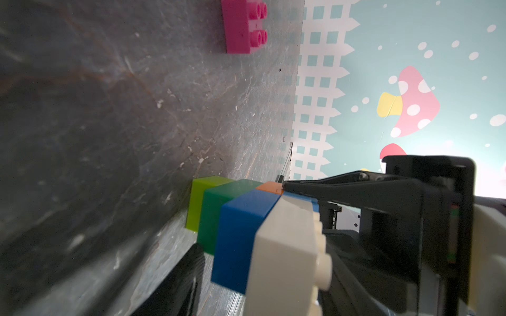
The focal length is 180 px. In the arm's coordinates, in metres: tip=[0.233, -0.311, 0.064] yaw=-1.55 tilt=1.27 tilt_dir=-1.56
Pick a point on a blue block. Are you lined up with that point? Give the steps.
Blue block: at (238, 227)
Where the gripper would land if lowered vertically: (208, 239)
Gap right in the image ≈ -0.003 m
Gap up in the image ≈ 0.018 m
Image right, in the arm's axes = (cos(yaw), sin(yaw)) = (cos(-1.55), sin(-1.55)) = (0.021, -1.000)
Image up, in the arm's axes = (-sin(yaw), cos(yaw)) = (1.000, 0.021)
Move = gap right × image right + gap up × image up = -0.003 × (0.021, -1.000) + 0.018 × (1.000, 0.021) = (0.018, 0.003) m
New position = tip + move = (0.233, -0.311) + (0.018, 0.003) = (0.251, -0.308) m
Distance to move = √(0.018² + 0.003²) = 0.018 m
Lined up (within 0.02 m)? 0.018 < 0.02, so yes
